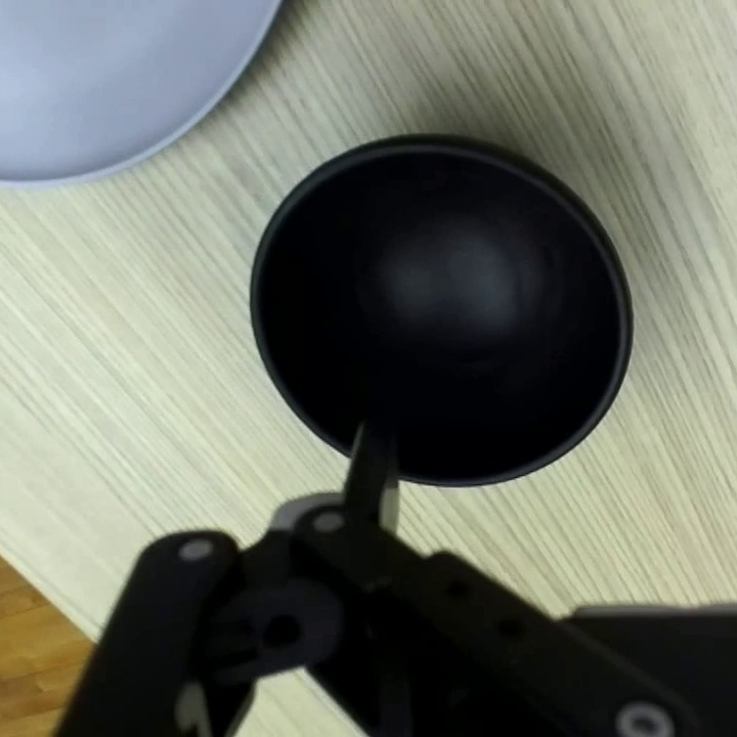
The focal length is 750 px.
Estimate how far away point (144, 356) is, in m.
0.332
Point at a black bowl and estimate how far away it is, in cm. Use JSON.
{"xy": [439, 290], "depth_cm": 27.9}
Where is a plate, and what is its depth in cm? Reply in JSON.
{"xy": [3, 90], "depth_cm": 27.7}
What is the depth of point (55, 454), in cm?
36.8
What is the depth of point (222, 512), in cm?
37.0
